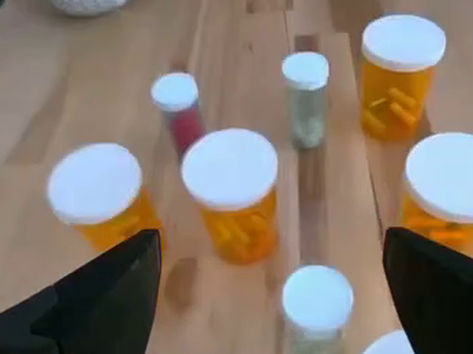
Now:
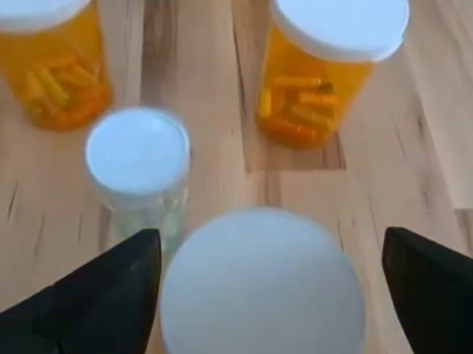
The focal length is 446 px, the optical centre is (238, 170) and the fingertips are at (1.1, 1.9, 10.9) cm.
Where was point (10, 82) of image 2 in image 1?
[208, 228]
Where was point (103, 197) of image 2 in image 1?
[293, 330]
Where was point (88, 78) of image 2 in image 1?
[262, 224]
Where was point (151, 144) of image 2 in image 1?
[327, 292]
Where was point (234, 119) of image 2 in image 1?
[376, 252]
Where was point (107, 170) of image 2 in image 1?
[297, 311]
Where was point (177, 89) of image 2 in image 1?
[328, 227]
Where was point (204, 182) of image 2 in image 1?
[359, 314]
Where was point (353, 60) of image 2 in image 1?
out of view
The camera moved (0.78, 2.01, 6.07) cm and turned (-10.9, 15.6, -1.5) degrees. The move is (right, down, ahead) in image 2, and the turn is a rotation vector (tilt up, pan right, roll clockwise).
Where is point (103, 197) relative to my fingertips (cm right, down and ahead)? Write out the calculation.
Match in image 1: (293, 330)
Lens distortion: small
Without the rotation = (293, 330) rotated by (10.9, -15.6, 1.5) degrees = (168, 239)
Parallax in x = 168 - 103 = 65 px
Pixels from centre = 168 - 238 = -70 px
Depth = (focal length * move right - pixels from centre * move ahead) / parallax = (446 * 0.78 - (-70) * 6.07) / 65 = (347.88 - (-424.9)) / 65 = 772.78 / 65 = 11.9 cm
Right of the camera = (x - centre x) * depth / focal length = (103 - 238) * 11.9 / 446 = -3.6 cm
Down from the camera = (y - centre y) * depth / focal length = (197 - 170) * 11.9 / 446 = 0.7 cm
From the fingertips = (right, down, depth) - fingertips = (-3.6, 0.7, 11.9) - (1.1, 1.9, 10.9) = (-4.7, -1.2, 1.0) cm
Would the fingertips close on that exact spot? maybe
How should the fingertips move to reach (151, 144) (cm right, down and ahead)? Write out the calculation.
Match in image 1: (327, 292)
Lens distortion: small
Without the rotation = (327, 292) rotated by (10.9, -15.6, 1.5) degrees = (201, 203)
Parallax in y = 203 - 144 = 59 px
Pixels from centre = 203 - 170 = 33 px
Depth = (focal length * move down - pixels from centre * move ahead) / parallax = (446 * 2.01 - 33 * 6.07) / 59 = (896.46 - 200.31) / 59 = 696.15 / 59 = 11.8 cm
Right of the camera = (x - centre x) * depth / focal length = (151 - 238) * 11.8 / 446 = -2.3 cm
Down from the camera = (y - centre y) * depth / focal length = (144 - 170) * 11.8 / 446 = -0.7 cm
From the fingertips = (right, down, depth) - fingertips = (-2.3, -0.7, 11.8) - (1.1, 1.9, 10.9) = (-3.4, -2.6, 0.9) cm
Would the fingertips close on that exact spot? no
